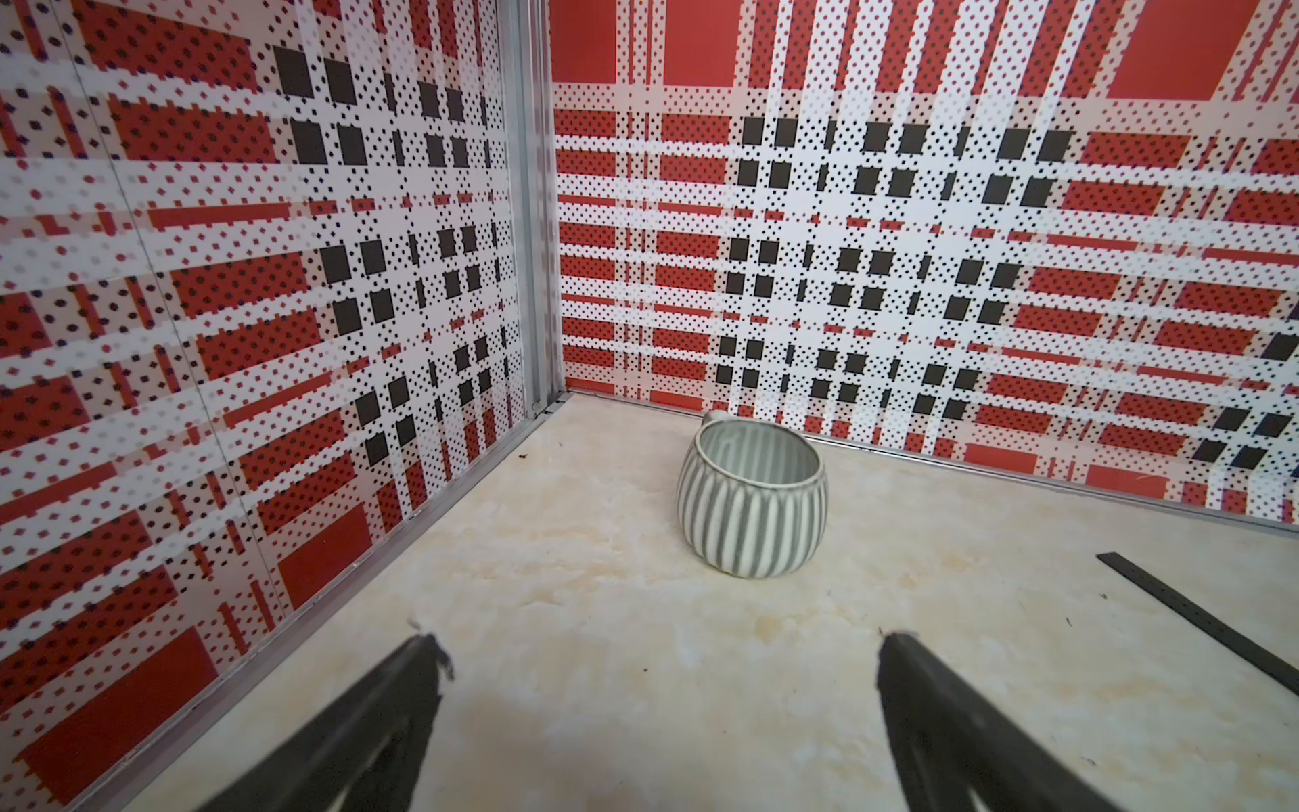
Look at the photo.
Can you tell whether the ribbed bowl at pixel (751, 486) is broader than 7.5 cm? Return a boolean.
true

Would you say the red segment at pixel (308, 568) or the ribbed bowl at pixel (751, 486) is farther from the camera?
the red segment

